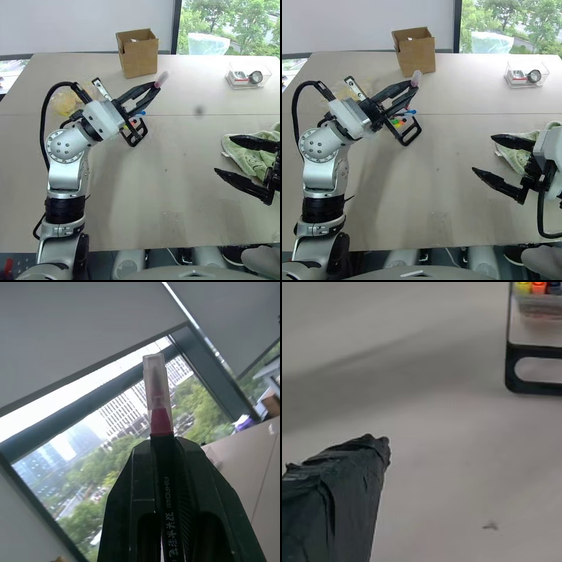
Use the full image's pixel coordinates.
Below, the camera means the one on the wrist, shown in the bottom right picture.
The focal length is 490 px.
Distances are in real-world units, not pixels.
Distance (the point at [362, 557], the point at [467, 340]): 13.8 inches
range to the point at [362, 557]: 3.5 inches
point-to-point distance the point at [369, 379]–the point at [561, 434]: 6.1 inches
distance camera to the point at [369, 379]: 15.5 inches
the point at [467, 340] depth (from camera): 16.7 inches
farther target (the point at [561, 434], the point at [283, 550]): the point at [561, 434]
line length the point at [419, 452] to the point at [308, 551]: 10.5 inches
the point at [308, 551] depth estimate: 2.7 inches
